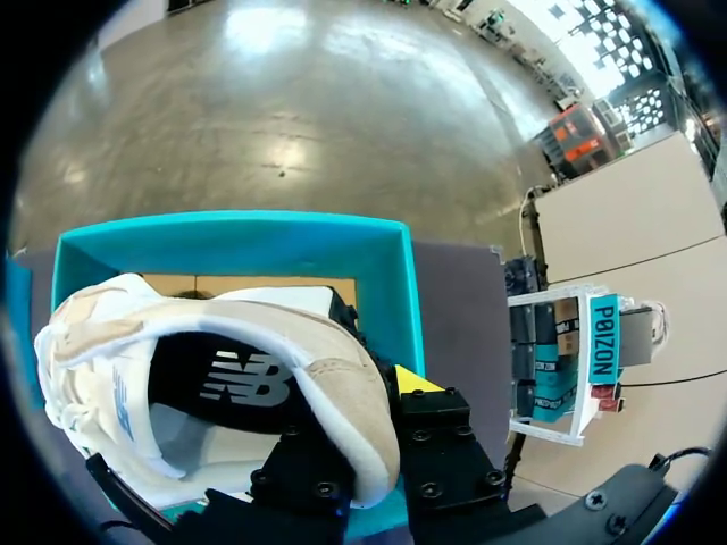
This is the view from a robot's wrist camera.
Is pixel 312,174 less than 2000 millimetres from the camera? Yes
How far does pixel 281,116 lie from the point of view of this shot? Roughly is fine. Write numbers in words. One thousand one hundred fifty-seven millimetres
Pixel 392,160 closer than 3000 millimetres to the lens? Yes
